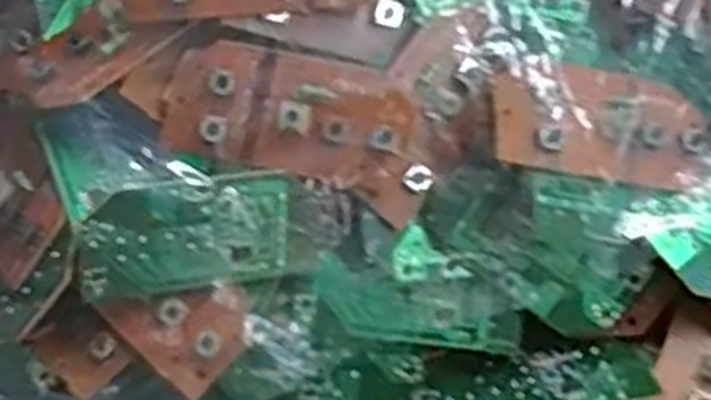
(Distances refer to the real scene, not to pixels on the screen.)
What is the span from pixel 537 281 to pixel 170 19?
116 millimetres

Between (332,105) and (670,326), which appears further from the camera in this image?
(670,326)

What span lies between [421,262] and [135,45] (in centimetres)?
9.2

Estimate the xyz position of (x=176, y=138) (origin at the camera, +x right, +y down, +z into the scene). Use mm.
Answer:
(-45, -15, 262)

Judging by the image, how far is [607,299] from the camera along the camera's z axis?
285mm

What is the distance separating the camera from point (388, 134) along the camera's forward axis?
0.257m

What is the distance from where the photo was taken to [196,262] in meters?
0.260

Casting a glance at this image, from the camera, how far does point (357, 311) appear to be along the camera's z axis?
27.9 centimetres

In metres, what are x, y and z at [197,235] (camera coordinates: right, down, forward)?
(-0.039, 0.009, 0.256)

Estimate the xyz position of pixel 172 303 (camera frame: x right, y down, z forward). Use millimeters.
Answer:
(-46, 26, 261)

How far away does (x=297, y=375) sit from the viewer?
0.279 meters

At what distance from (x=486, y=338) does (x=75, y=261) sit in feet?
0.360

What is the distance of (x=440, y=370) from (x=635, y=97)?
8.8 centimetres

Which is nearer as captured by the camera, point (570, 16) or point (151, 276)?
point (151, 276)

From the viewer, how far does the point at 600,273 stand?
283 millimetres

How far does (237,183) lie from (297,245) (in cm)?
2.5

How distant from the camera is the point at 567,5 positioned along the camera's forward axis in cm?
28.2

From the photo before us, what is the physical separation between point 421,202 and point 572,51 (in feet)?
0.182

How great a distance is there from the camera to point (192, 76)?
262 mm

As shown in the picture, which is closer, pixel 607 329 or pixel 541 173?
pixel 541 173

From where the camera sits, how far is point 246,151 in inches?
10.26
